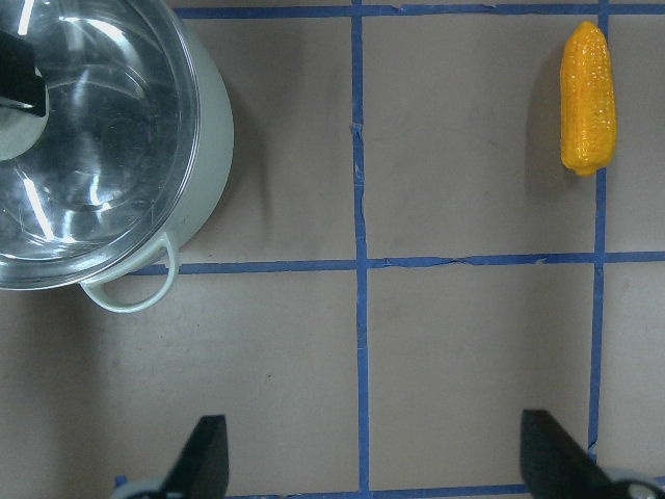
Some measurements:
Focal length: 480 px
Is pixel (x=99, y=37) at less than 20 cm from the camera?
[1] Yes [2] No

2

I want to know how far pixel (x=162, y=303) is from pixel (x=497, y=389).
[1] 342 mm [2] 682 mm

1

